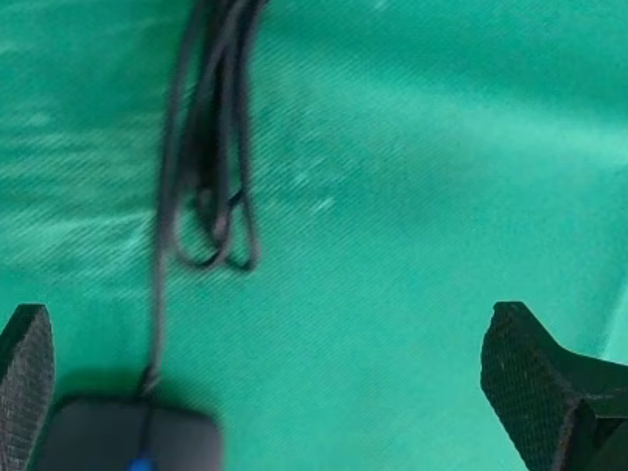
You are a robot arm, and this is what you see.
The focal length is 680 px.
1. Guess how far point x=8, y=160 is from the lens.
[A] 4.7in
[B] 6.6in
B
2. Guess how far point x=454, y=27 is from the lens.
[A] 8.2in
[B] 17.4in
A
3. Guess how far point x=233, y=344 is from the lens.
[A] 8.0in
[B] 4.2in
A
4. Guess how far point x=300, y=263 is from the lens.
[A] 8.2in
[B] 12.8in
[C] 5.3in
A
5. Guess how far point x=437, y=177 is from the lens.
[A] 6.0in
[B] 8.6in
B
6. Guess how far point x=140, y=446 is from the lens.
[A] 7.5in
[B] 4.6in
A
